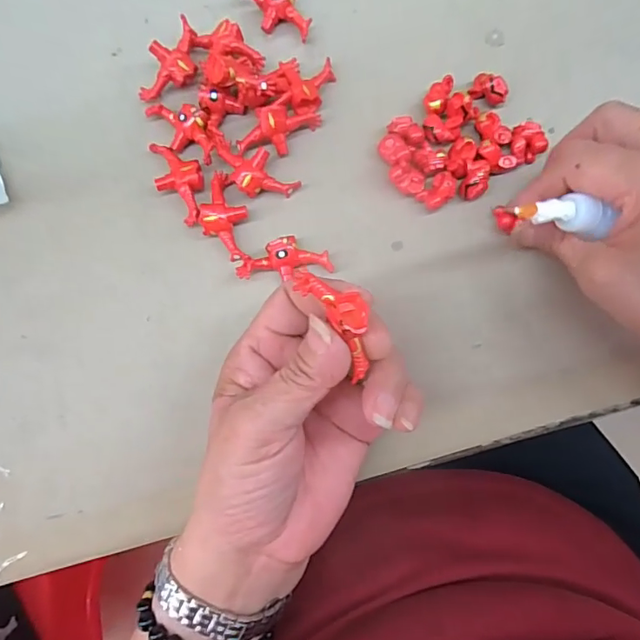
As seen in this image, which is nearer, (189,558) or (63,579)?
(189,558)

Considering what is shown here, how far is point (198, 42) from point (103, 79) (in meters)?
0.06

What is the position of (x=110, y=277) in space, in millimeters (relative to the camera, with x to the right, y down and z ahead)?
(-115, -23, 269)

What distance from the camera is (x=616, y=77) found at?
28.0 centimetres

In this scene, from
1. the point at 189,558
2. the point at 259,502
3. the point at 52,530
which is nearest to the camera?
the point at 259,502

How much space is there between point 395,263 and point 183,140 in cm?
13.7

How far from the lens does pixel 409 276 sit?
0.885 ft

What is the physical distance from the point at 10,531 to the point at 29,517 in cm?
1.2

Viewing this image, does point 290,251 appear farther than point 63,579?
No

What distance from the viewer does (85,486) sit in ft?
0.85

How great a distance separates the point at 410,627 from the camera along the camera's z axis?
0.22 m

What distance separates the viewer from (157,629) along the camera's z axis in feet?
0.72

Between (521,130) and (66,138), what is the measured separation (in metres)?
0.25

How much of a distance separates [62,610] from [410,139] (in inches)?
22.03

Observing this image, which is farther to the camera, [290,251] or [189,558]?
[290,251]

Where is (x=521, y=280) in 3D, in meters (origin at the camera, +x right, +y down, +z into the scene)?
(0.107, -0.021, 0.263)

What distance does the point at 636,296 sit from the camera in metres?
0.21

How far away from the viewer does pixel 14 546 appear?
0.855 feet

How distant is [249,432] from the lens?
0.19 metres

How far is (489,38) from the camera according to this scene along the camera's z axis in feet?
0.93

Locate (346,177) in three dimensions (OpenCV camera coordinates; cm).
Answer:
(1.5, -7.9, 27.5)

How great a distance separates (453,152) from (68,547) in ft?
0.97

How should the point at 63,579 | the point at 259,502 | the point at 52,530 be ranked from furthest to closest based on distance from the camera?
1. the point at 63,579
2. the point at 52,530
3. the point at 259,502
